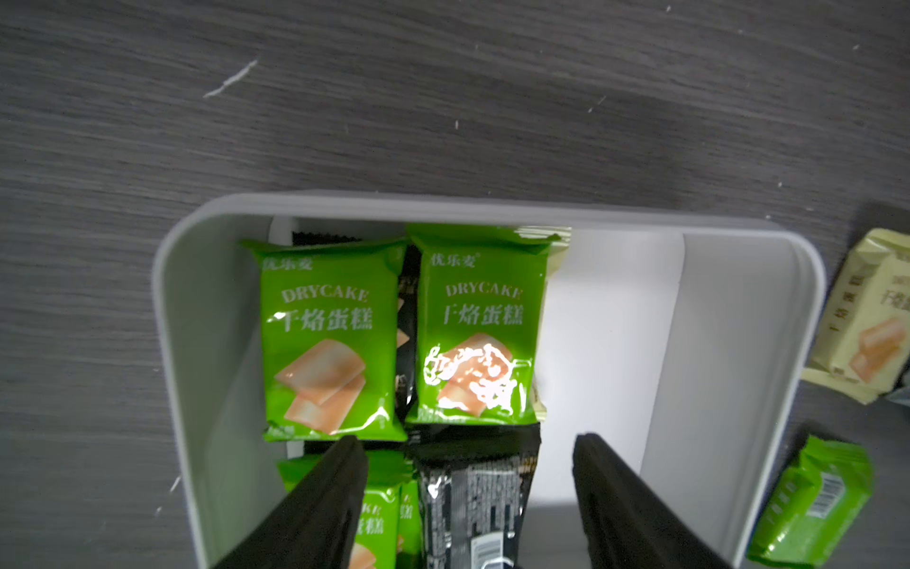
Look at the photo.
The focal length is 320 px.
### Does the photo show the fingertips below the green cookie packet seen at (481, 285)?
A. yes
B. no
A.

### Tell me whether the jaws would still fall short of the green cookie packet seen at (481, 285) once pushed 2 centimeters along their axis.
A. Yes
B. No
A.

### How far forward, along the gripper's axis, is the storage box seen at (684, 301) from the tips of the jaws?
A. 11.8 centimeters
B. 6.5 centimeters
B.

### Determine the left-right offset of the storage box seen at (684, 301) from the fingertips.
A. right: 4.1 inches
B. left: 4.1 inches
A.

